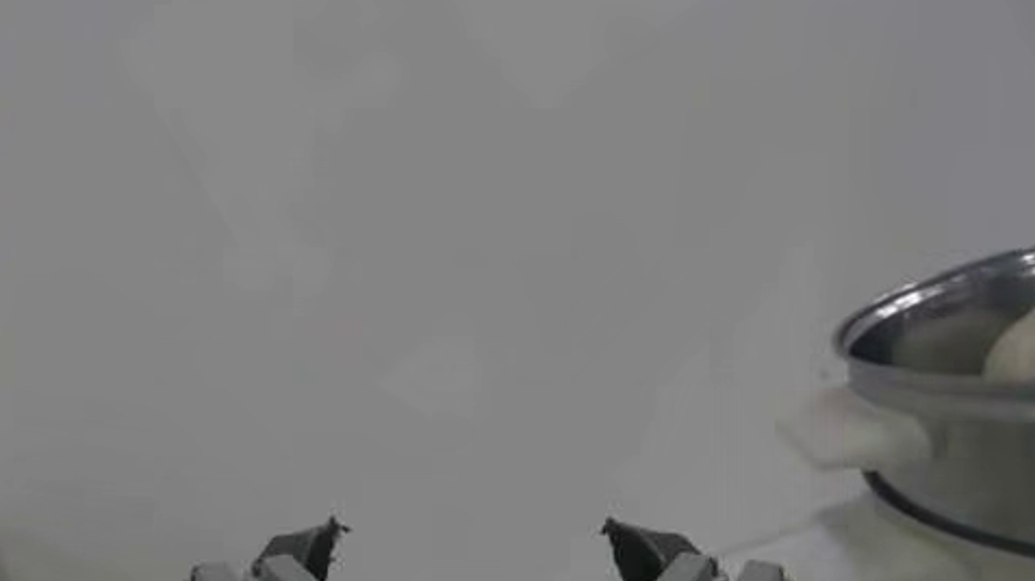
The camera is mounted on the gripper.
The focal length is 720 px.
Query: How far away from the viewer does the white handle at pixel (845, 434) sit?
Result: about 33.6 cm
Query: From the image, estimate how long the white handle at pixel (845, 434) really is.
Result: about 6.8 cm
